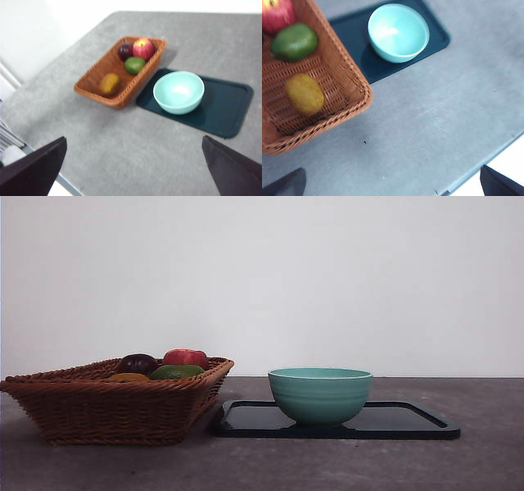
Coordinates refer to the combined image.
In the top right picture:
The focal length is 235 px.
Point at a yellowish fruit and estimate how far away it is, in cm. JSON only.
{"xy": [304, 94], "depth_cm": 37.7}
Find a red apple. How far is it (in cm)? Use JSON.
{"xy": [272, 10], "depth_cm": 39.3}
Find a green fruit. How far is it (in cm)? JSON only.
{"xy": [294, 42], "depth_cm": 40.4}
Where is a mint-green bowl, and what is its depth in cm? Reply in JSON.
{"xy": [398, 32], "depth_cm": 52.2}
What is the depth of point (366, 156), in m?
0.423
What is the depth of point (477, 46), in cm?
58.3
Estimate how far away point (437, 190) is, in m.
0.432
